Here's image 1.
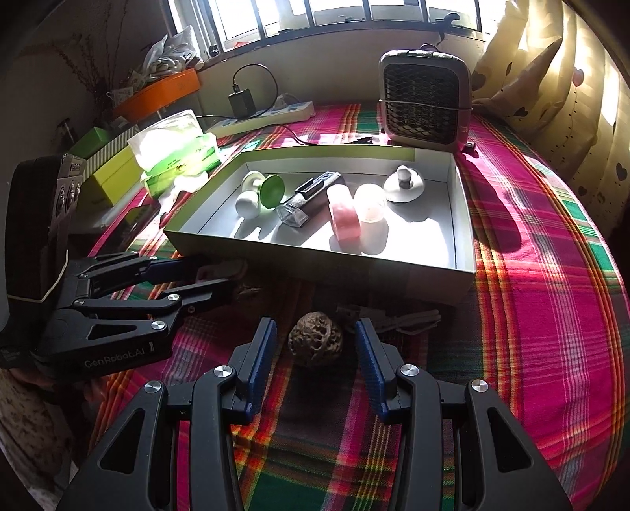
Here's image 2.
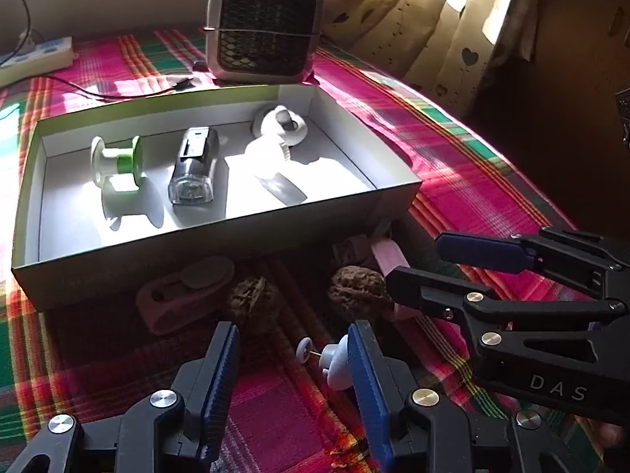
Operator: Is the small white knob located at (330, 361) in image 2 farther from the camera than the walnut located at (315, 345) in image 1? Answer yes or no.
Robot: yes
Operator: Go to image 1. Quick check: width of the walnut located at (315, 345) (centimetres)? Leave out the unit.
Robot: 2.8
